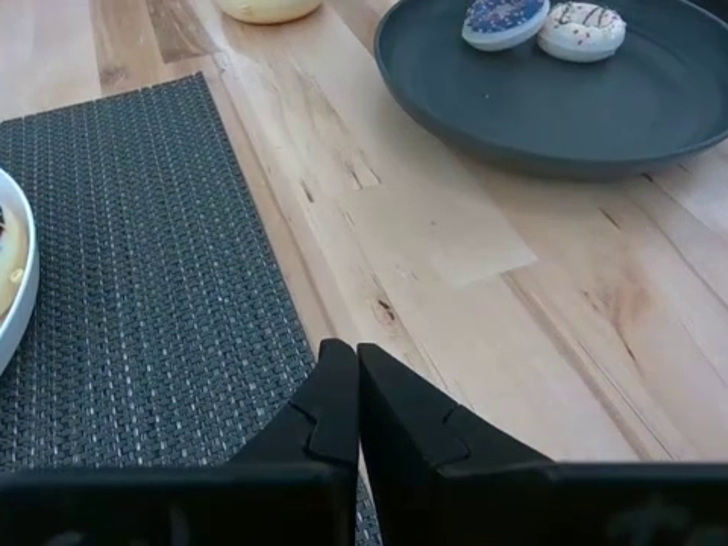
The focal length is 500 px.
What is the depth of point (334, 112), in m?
0.287
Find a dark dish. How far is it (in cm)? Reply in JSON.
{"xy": [580, 112], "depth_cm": 26.8}
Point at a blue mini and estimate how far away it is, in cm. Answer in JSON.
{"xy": [505, 23], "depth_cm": 29.0}
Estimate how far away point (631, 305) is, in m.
0.198
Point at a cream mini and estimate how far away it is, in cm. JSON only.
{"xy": [580, 31], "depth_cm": 28.5}
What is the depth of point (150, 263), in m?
0.223
